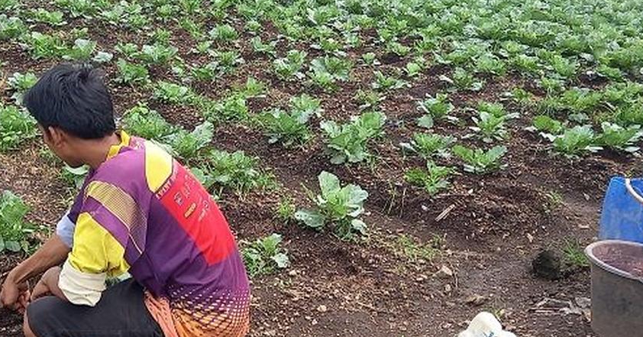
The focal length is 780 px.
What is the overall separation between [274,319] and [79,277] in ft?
4.37

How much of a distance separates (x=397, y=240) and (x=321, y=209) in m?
0.50

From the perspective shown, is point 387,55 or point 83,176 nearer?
point 83,176

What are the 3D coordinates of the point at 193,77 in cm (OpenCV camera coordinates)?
(-120, -85, 732)

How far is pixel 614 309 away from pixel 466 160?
7.11ft

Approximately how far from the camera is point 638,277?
3636mm

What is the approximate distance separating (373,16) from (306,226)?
6.95 m

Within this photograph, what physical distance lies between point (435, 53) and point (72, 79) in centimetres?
684

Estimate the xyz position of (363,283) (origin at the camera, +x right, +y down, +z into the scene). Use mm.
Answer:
(229, 634, 4334)

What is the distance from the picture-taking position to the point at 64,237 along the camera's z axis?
10.5ft

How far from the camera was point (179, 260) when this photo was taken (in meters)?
2.93

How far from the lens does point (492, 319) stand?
10.0 feet

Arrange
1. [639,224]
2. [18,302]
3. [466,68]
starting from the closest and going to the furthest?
[18,302]
[639,224]
[466,68]

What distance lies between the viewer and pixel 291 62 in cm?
802

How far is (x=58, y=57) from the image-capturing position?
7.54 meters

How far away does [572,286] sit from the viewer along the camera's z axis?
4.43m

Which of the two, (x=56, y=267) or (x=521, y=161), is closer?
(x=56, y=267)

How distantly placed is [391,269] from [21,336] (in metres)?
2.01

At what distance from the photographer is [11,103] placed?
6.26m

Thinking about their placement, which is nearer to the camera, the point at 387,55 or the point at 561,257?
the point at 561,257

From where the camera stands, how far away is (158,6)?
994cm

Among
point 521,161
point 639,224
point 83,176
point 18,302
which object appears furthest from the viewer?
point 521,161

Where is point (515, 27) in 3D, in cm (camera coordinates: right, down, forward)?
(260, -189, 1043)
